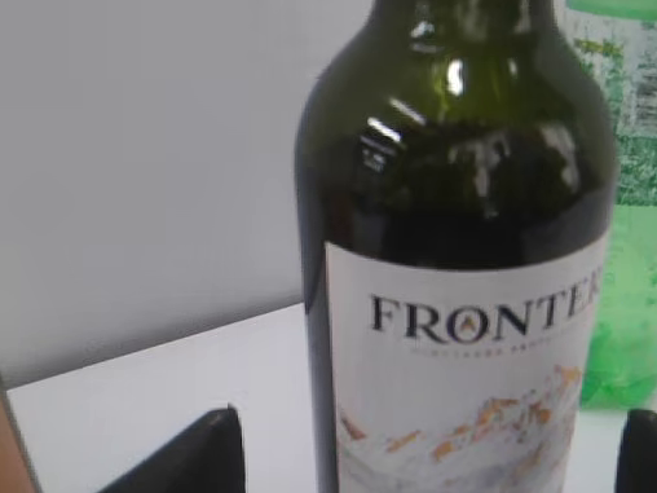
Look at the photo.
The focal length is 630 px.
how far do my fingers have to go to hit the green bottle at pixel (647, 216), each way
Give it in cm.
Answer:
right by 7.5 centimeters, up by 1.9 centimeters, forward by 11.1 centimeters
